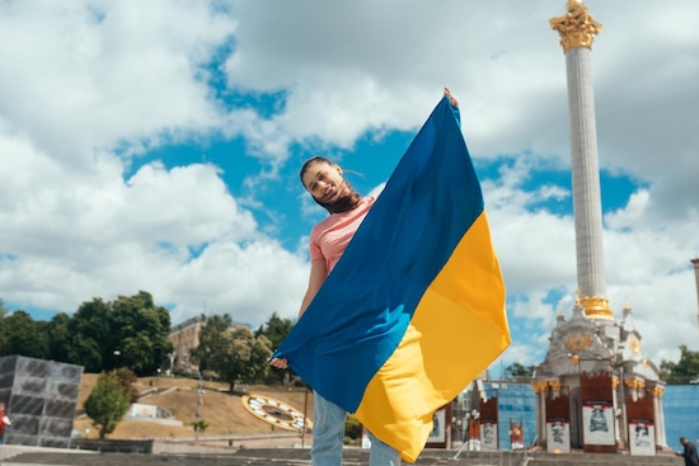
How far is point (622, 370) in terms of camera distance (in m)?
37.9

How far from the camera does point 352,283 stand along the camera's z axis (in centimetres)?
442

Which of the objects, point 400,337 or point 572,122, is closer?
point 400,337

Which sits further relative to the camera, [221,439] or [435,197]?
[221,439]

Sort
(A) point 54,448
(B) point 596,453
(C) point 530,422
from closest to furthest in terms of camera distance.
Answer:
(B) point 596,453 < (A) point 54,448 < (C) point 530,422

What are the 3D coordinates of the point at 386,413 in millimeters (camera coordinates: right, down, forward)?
(221, 1065, 4119)

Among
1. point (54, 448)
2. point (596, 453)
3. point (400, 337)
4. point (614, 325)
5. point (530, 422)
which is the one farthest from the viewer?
point (530, 422)

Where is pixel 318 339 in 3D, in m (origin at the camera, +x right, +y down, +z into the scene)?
(-0.20, 0.67, 4.37)

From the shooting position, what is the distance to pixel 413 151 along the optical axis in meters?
4.86

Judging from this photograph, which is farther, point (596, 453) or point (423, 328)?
point (596, 453)

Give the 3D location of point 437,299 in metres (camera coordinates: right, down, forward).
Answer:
(0.61, 0.45, 4.77)

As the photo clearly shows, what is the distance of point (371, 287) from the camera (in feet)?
14.5

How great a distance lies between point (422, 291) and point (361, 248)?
21.4 inches

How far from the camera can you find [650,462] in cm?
2430

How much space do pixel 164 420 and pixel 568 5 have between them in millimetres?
53069

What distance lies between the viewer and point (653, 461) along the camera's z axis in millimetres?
24601

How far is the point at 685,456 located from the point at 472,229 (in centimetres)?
1672

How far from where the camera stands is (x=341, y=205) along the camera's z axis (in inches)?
186

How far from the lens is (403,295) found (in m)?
4.54

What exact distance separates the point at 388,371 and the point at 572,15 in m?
46.0

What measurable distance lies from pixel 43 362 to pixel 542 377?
26071 mm

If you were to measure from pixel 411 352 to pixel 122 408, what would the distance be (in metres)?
53.7

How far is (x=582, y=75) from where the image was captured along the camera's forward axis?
44313 millimetres
